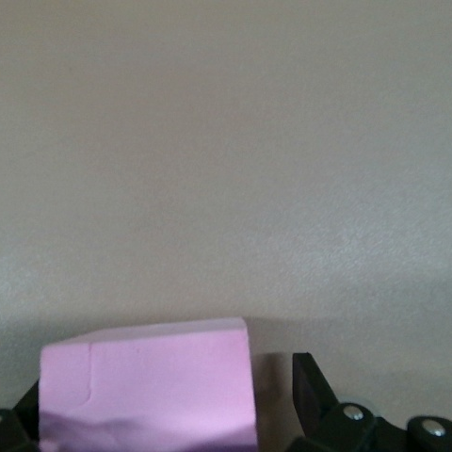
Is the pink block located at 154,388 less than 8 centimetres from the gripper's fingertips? yes
